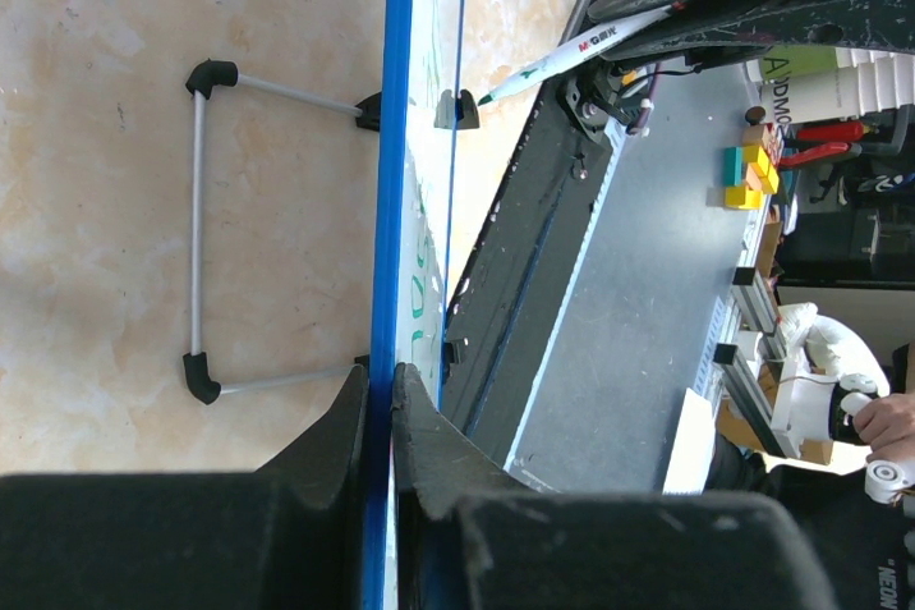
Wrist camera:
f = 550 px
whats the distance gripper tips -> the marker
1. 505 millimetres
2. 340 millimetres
2

